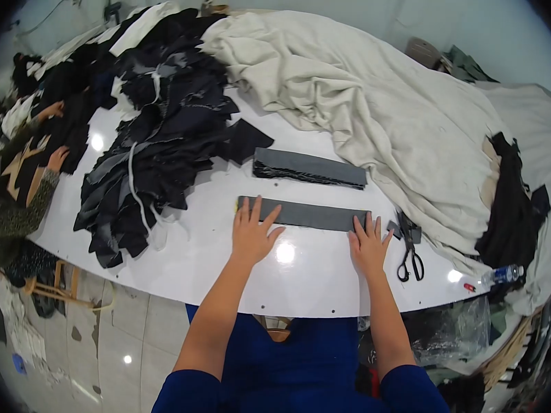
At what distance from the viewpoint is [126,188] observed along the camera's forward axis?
36.6 cm

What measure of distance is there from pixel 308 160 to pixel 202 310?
46.0 cm

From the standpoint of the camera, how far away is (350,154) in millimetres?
592

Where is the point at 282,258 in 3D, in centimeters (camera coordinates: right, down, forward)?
(1.5, 11.9, 48.0)

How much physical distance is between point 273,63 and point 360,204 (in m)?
0.508

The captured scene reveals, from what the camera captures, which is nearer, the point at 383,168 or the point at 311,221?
the point at 311,221

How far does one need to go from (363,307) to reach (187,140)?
22.27 inches

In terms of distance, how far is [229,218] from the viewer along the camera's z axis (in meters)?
0.514

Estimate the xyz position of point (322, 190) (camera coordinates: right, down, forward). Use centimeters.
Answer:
(12.6, -4.3, 55.9)

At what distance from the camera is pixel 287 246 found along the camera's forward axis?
493 mm

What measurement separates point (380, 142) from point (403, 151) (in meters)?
0.088

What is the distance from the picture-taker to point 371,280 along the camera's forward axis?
0.436m

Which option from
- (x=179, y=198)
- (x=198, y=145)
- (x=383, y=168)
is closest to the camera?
(x=198, y=145)

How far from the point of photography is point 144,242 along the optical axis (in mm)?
449

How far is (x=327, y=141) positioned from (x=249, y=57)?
39.8 cm

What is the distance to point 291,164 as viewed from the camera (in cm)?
56.7

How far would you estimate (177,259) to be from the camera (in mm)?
459

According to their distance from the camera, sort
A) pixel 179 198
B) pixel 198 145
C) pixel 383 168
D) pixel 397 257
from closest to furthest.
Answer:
pixel 198 145 → pixel 179 198 → pixel 397 257 → pixel 383 168

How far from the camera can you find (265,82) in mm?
569

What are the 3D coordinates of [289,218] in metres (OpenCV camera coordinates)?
(0.035, 0.030, 0.524)

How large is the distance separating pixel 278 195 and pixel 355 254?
244mm

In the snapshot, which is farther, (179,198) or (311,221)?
(311,221)
